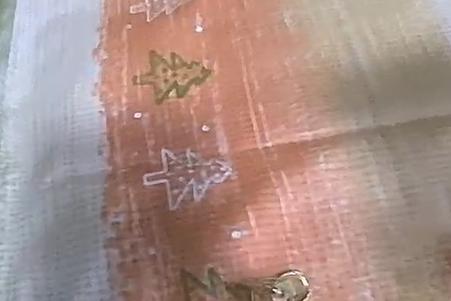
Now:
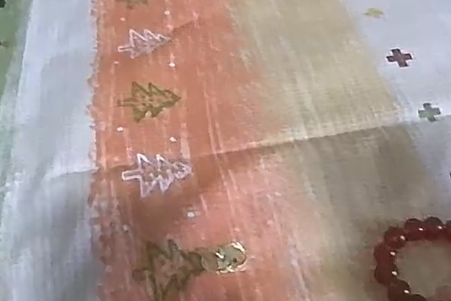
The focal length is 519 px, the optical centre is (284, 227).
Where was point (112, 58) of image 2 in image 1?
[124, 21]
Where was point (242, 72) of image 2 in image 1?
[288, 39]
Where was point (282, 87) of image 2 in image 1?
[339, 59]
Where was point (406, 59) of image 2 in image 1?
out of view
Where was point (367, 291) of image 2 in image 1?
out of view
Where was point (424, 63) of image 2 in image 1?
out of view
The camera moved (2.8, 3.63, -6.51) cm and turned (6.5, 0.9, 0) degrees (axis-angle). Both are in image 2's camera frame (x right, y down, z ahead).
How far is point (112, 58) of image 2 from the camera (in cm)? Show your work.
Match in image 1: (124, 21)
Lens distortion: too large to triangulate
Estimated depth ≈ 36.8 cm
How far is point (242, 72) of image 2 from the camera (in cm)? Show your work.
Match in image 1: (288, 39)
Lens distortion: too large to triangulate
Estimated depth ≈ 36.4 cm
